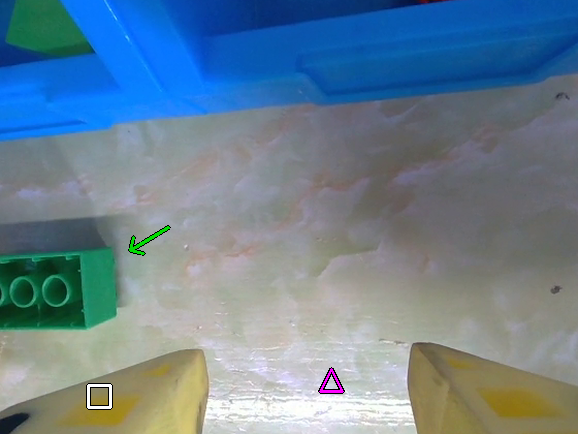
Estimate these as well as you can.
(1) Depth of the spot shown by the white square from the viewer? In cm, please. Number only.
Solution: 7.3
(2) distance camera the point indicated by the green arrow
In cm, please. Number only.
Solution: 18.5
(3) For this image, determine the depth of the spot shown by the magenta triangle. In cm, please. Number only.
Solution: 16.6
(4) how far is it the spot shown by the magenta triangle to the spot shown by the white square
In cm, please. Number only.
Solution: 11.2
